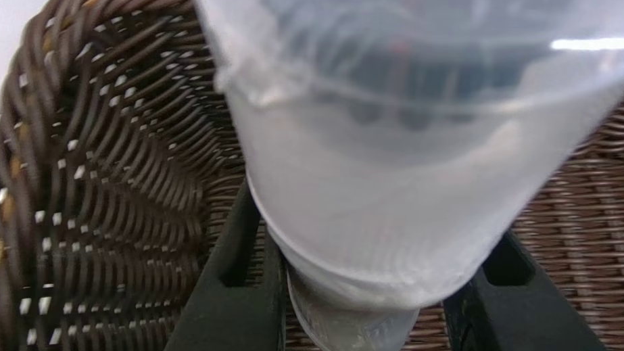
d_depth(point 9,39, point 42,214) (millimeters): 66
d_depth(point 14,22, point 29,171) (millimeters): 58
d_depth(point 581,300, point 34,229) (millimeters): 84
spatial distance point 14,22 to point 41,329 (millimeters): 127
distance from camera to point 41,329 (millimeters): 116
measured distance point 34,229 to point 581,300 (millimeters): 219
